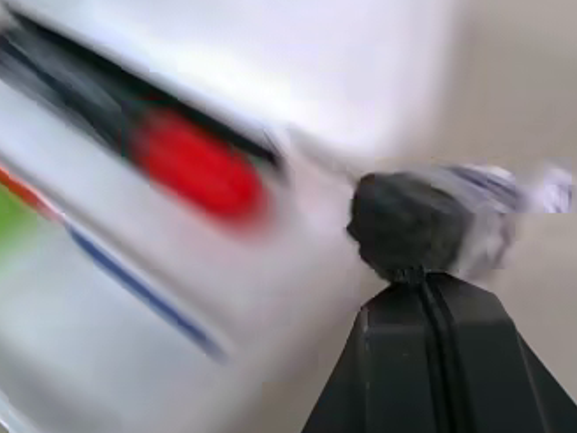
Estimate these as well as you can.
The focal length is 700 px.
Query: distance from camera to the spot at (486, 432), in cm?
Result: Approximately 6.0 centimetres.
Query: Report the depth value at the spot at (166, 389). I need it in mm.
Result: Looks like 139 millimetres.
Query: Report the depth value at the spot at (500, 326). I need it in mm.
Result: That's 72 millimetres.
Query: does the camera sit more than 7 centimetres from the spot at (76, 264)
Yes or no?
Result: Yes.
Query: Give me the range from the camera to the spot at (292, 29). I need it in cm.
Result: The camera is 16.0 centimetres from the spot at (292, 29).
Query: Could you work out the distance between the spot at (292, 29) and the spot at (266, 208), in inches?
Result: About 1.7 inches, straight-line.
